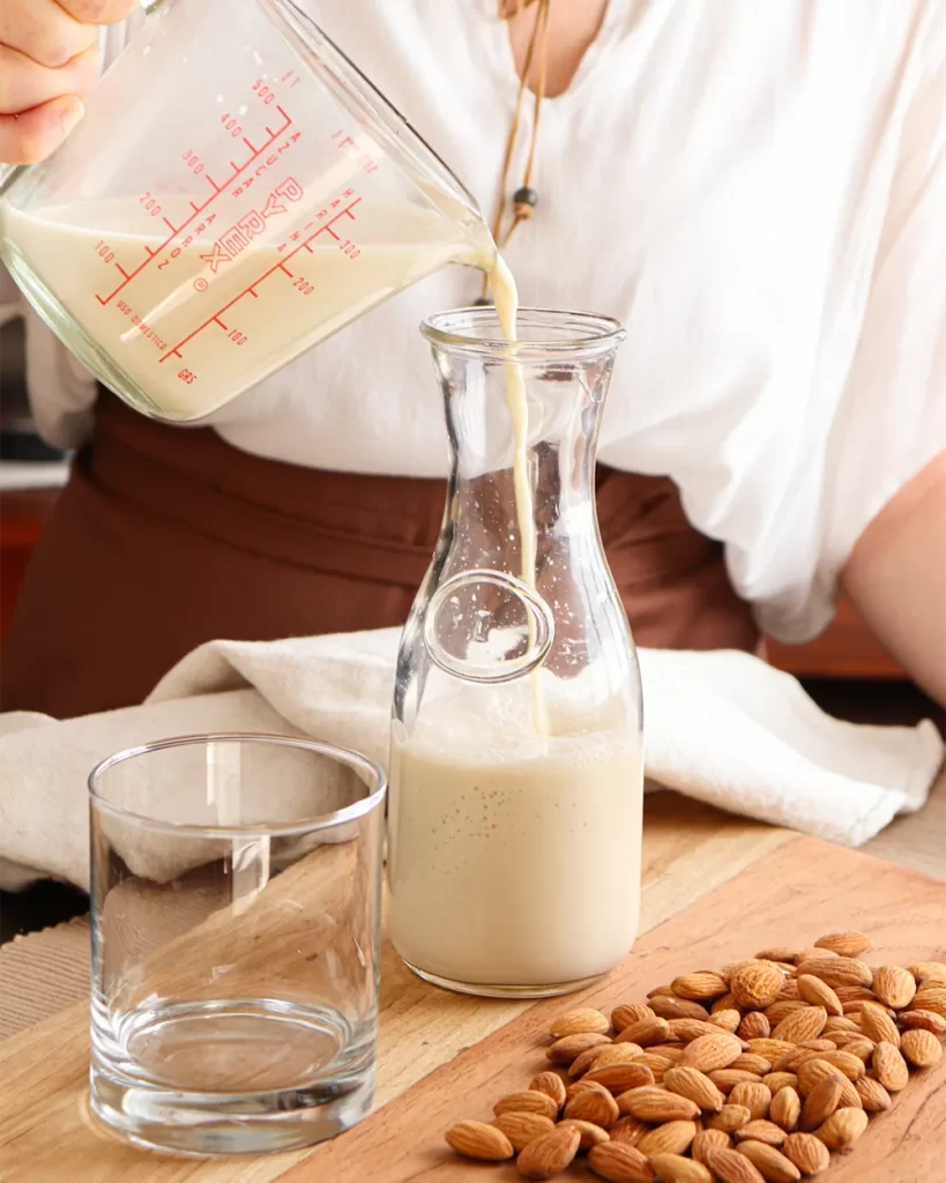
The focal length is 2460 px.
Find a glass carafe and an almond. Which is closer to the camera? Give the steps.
Glass carafe: at (515, 682), depth ~ 75.7 cm
Almond: at (656, 1105), depth ~ 67.8 cm
Depths: 67.8 < 75.7
Closer to the camera: almond
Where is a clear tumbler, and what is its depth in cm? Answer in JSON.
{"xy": [236, 940], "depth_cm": 67.8}
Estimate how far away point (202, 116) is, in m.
0.717
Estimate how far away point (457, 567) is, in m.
0.762
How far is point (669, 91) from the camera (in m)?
0.974
